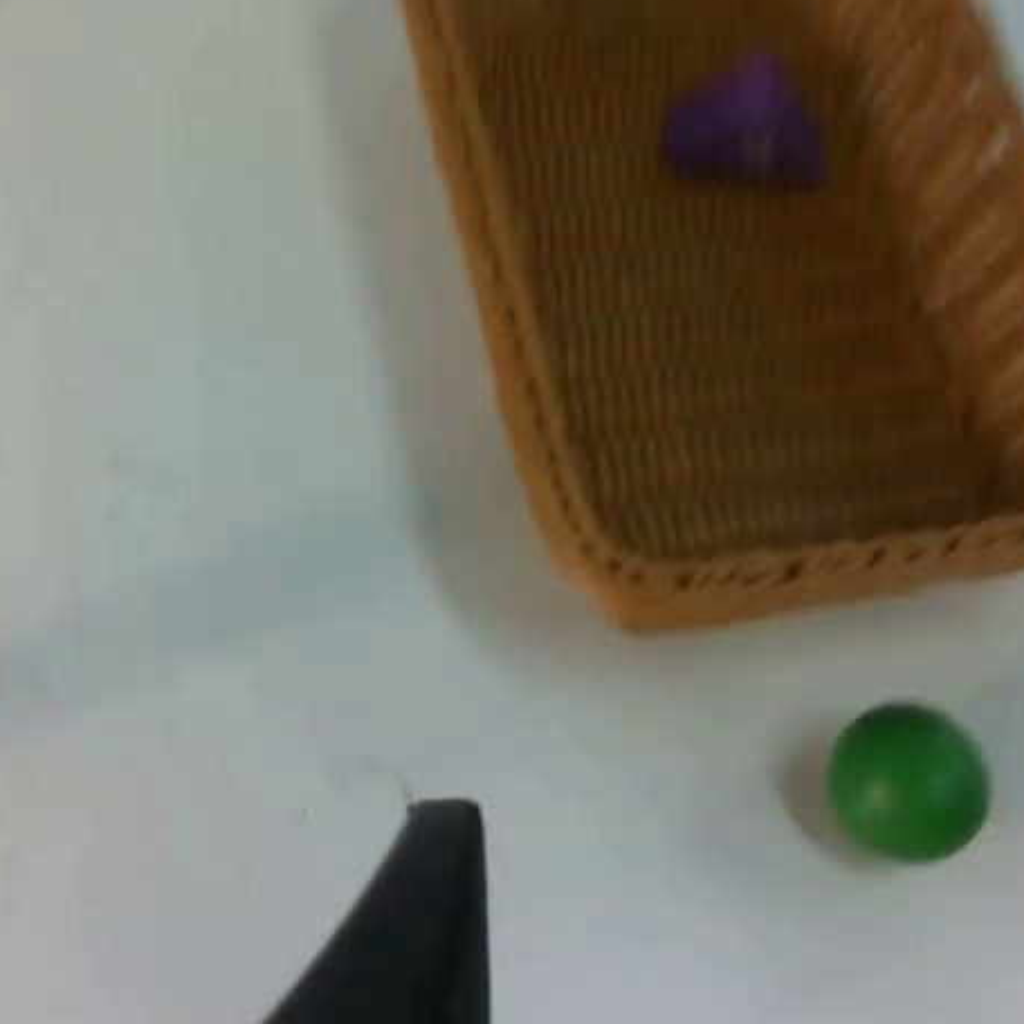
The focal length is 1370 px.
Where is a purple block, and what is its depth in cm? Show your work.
Location: (746, 126)
Edge pixels: (673, 109), (816, 124)
Size in pixels = sqrt((816 - 673)**2 + (124 - 109)**2) = 144 px
Physical size ~ 5.3 cm
Depth = focal length * physical size / size in pixels = 1370 * 5.3 / 144 = 50.4 cm
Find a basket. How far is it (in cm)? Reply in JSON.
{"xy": [881, 382], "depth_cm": 47.8}
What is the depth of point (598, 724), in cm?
41.3
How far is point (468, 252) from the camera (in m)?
0.418
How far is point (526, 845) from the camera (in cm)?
39.3
